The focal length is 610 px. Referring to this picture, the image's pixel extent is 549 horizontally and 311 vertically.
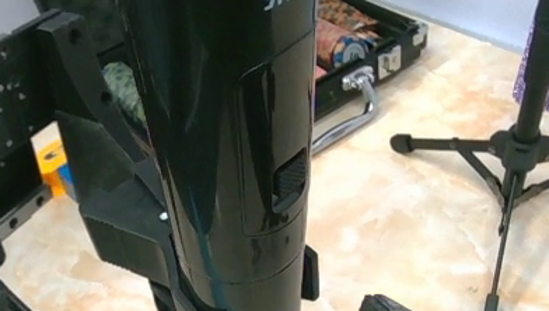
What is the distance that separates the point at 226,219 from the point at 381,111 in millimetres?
480

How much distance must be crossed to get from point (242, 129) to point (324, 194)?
410mm

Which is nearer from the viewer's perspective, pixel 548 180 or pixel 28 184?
pixel 28 184

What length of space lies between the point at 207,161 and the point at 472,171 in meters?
0.439

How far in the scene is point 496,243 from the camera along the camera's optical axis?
463 millimetres

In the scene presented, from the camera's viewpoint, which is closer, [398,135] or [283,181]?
[283,181]

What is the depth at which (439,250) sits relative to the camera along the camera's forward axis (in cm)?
46.3

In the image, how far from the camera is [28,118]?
0.912 ft

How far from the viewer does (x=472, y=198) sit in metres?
0.500

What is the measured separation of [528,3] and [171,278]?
1.912 feet

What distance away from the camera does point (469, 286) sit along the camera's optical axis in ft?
1.430

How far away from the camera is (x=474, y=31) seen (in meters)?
0.716

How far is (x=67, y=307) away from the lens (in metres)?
0.452

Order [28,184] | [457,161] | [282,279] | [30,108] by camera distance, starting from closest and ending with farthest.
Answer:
[282,279] < [30,108] < [28,184] < [457,161]

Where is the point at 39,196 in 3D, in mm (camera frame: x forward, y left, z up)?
(302, 122, -21)

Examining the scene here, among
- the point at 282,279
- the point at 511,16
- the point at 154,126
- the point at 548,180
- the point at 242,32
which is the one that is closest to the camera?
the point at 242,32

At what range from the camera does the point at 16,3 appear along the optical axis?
71.9 cm

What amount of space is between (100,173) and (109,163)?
1.0cm

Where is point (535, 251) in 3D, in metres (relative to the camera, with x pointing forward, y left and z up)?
(0.454, -0.186, -0.070)

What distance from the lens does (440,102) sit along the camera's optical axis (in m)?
0.599

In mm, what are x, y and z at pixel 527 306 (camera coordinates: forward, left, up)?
(419, -168, -102)

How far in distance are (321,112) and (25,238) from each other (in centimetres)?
29.5

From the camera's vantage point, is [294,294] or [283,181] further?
[294,294]
